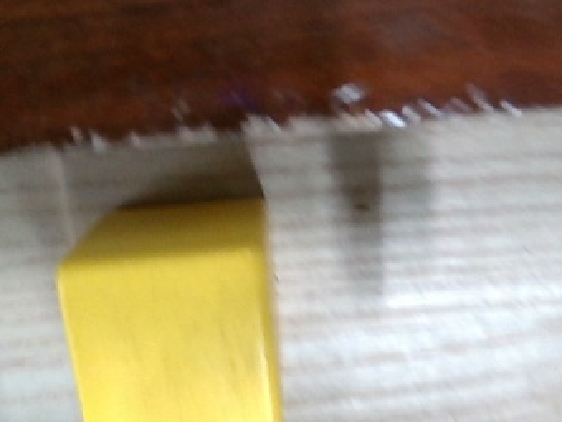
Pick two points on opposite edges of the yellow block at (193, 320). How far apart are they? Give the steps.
True size ≈ 4.9 cm
Edges: (65, 332), (273, 314)
Size in pixels = √((273 - 65)² + (332 - 314)²) = 209 px
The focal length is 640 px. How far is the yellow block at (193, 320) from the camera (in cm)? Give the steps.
Depth = focal length × true size / size in pixels = 640 × 4.9 / 209 = 15.0 cm
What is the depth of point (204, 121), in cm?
10.8
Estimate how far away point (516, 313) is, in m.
0.213
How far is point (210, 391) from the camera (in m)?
0.156
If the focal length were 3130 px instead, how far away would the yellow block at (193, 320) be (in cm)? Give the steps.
Depth = focal length × true size / size in pixels = 3130 × 4.9 / 209 = 73.4 cm
